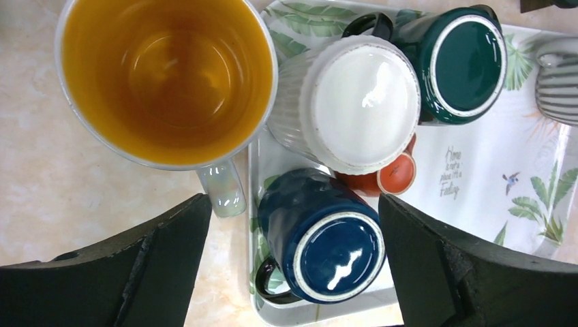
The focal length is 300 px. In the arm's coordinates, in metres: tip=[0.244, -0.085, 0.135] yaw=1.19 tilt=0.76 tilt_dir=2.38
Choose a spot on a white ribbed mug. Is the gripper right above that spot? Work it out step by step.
White ribbed mug: pixel (557, 54)
Where the gripper would land: (251, 164)
Gap right in the image ≈ 0.327 m
Gap up in the image ≈ 0.107 m
Image right, in the arm's axes = (cos(yaw), sin(yaw)) = (cos(1.19), sin(1.19)) = (0.372, 0.928)
Image up, in the arm's axes = (-sin(yaw), cos(yaw)) = (-0.928, 0.372)
Move = gap right * image right + gap up * image up = 0.327 * (0.372, 0.928) + 0.107 * (-0.928, 0.372) = (0.022, 0.343) m
New position = tip + move = (0.244, -0.085) + (0.022, 0.343) = (0.266, 0.258) m
Distance to move = sqrt(0.022^2 + 0.343^2) = 0.344 m
Lined up (within 0.02 m)? 0.344 >= 0.02, so no
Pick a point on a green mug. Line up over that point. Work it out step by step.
Green mug: pixel (450, 42)
Where the gripper would land: (251, 164)
Gap right in the image ≈ 0.122 m
Gap up in the image ≈ 0.092 m
Image right, in the arm's axes = (cos(yaw), sin(yaw)) = (cos(1.19), sin(1.19)) = (0.372, 0.928)
Image up, in the arm's axes = (-sin(yaw), cos(yaw)) = (-0.928, 0.372)
Move = gap right * image right + gap up * image up = 0.122 * (0.372, 0.928) + 0.092 * (-0.928, 0.372) = (-0.040, 0.147) m
New position = tip + move = (0.244, -0.085) + (-0.040, 0.147) = (0.204, 0.062) m
Distance to move = sqrt((-0.040)^2 + 0.147^2) = 0.152 m
Lined up before the move (within 0.02 m)? 0.152 >= 0.02, so no
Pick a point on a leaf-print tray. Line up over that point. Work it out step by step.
Leaf-print tray: pixel (494, 185)
Where the gripper would land: (251, 164)
Gap right in the image ≈ 0.304 m
Gap up in the image ≈ -0.044 m
Image right, in the arm's axes = (cos(yaw), sin(yaw)) = (cos(1.19), sin(1.19)) = (0.372, 0.928)
Image up, in the arm's axes = (-sin(yaw), cos(yaw)) = (-0.928, 0.372)
Move = gap right * image right + gap up * image up = 0.304 * (0.372, 0.928) + (-0.044) * (-0.928, 0.372) = (0.154, 0.266) m
New position = tip + move = (0.244, -0.085) + (0.154, 0.266) = (0.398, 0.181) m
Distance to move = sqrt(0.154^2 + 0.266^2) = 0.307 m
Lined up before the move (within 0.02 m)? 0.307 >= 0.02, so no
